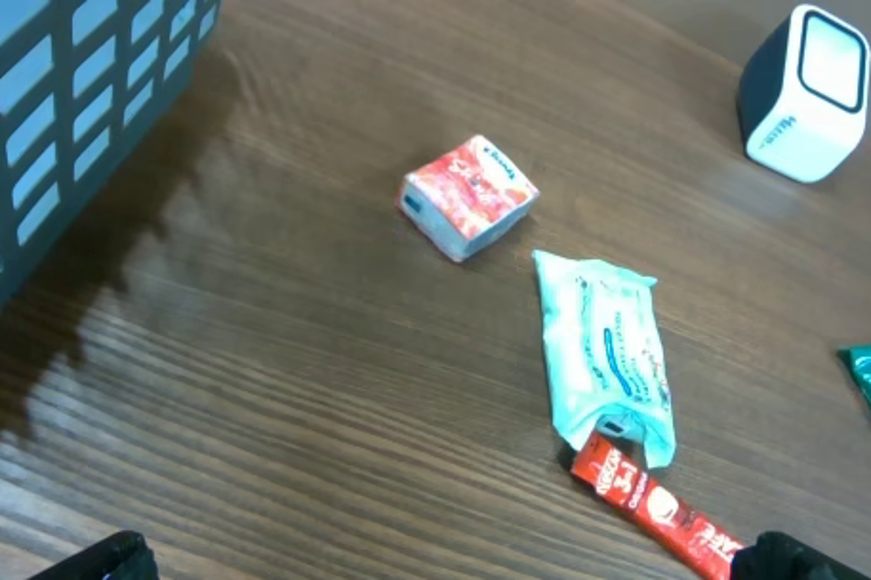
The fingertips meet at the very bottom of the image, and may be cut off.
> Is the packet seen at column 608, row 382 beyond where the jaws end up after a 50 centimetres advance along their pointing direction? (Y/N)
N.
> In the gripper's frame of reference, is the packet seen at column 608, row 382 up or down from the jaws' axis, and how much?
Down 8.2 centimetres.
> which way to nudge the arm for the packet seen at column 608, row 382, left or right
Right.
